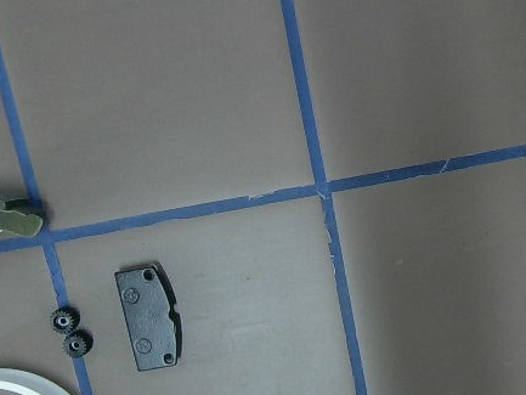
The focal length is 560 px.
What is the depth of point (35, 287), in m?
0.487
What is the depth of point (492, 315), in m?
0.492
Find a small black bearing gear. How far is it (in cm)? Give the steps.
Pixel: (77, 343)
Endpoints: (64, 350), (91, 337)
Apparent size = √((91 - 64)² + (350 - 337)²) = 30 px
True size ≈ 2.4 cm
Distance = focal length · true size / apparent size = 560 · 2.4 / 30 = 44.8 cm
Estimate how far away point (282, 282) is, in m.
0.487
